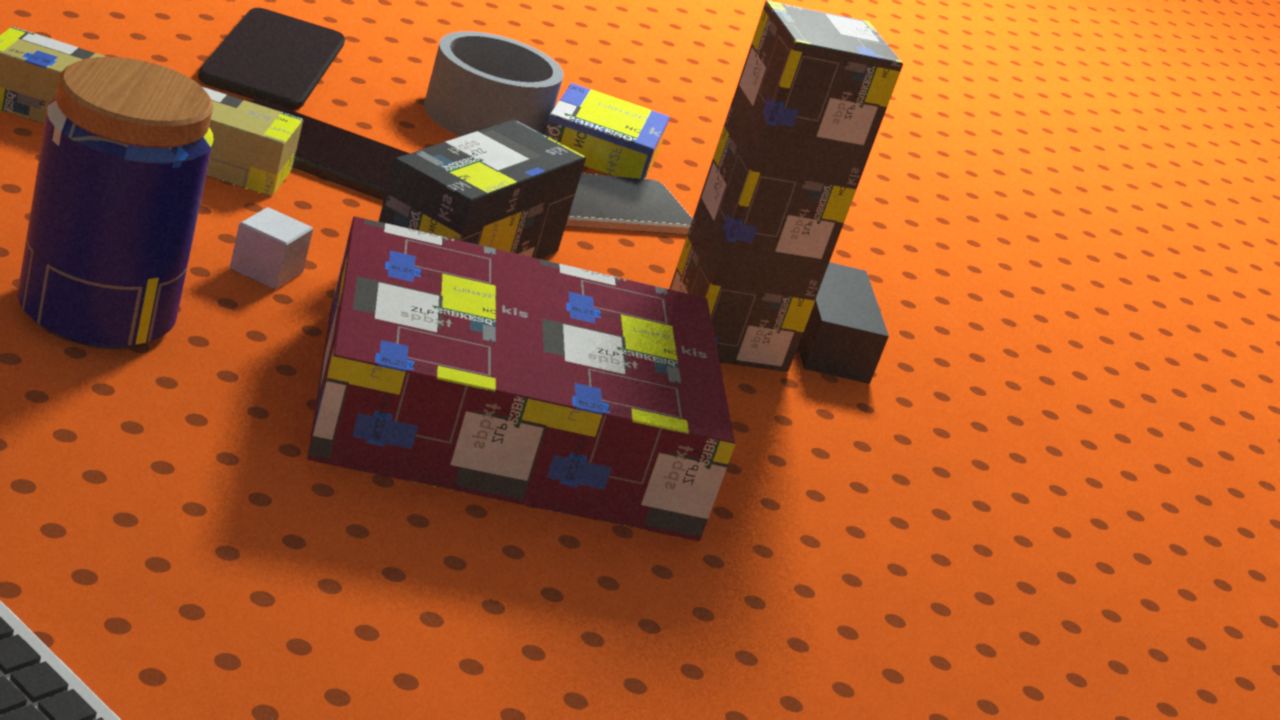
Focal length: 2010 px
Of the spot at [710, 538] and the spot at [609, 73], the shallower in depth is the spot at [710, 538].
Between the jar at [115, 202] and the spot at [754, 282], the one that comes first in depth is the jar at [115, 202].
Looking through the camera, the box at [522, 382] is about one hundred one centimetres away.
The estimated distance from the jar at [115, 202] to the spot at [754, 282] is thirty-nine centimetres.
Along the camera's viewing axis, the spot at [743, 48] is one hundred seventy-six centimetres out.
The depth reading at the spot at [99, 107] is ninety-eight centimetres.
